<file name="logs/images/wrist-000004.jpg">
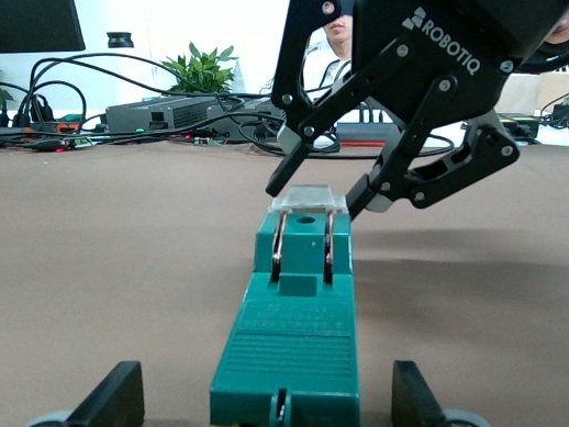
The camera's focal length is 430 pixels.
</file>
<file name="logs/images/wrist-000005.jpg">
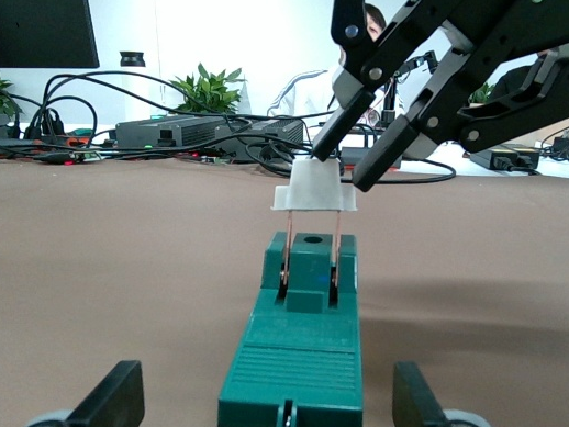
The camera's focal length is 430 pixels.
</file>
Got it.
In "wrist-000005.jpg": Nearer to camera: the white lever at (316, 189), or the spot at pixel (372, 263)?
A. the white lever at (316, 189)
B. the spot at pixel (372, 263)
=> A. the white lever at (316, 189)
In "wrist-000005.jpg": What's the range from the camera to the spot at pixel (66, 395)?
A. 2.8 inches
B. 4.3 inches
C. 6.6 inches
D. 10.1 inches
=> C. 6.6 inches
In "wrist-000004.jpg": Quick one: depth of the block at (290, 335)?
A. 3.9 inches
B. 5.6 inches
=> B. 5.6 inches
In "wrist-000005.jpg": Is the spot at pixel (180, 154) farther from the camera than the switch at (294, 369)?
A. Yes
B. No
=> A. Yes
